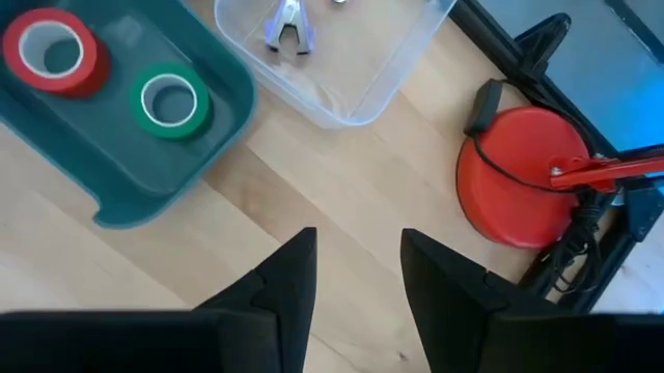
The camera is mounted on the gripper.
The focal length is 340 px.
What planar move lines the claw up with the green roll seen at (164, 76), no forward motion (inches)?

5.7 inches to the left; 1.7 inches up

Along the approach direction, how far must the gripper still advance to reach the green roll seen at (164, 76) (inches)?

~7.5 inches

